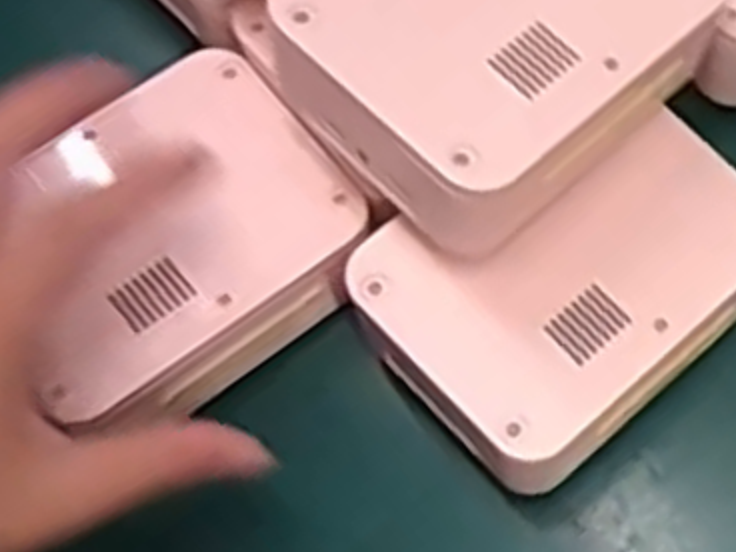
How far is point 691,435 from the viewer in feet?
1.51

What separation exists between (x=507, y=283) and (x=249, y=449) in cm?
9.8

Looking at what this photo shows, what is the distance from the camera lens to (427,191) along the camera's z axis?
0.41 metres

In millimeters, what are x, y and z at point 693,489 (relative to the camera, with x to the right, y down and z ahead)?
(115, 76, 453)

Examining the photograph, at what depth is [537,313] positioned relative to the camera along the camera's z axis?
431mm

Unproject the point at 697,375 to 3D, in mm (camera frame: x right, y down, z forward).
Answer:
(119, 36, 465)

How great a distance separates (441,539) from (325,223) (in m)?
0.12

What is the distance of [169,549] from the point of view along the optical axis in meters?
0.50

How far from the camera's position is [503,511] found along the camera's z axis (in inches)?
18.45

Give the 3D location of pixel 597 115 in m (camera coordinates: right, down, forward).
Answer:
(0.070, -0.050, 0.402)

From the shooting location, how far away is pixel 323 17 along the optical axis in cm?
41.1

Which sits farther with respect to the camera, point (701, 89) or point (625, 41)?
point (701, 89)

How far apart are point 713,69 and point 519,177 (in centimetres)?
11.9

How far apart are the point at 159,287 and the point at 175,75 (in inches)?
3.29

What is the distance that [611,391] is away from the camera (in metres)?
0.42

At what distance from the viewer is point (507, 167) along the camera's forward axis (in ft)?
1.28

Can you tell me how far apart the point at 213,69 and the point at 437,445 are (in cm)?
16.0

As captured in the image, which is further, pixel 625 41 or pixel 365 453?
pixel 365 453

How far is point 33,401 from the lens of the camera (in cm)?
40.4

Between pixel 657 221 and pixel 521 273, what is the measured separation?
1.95 inches
